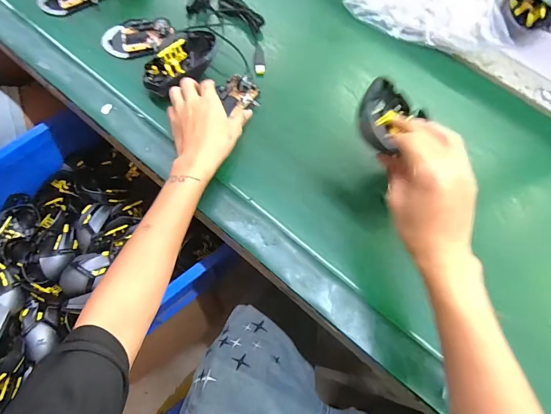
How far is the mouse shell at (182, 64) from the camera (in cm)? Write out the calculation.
Edges: (143, 81), (216, 41)
True size ≈ 11.9 cm
Size in pixels = sqrt((216 - 143)^2 + (81 - 41)^2) = 83 px
Focal length ≈ 340 px
Depth = focal length * true size / size in pixels = 340 * 11.9 / 83 = 48.7 cm
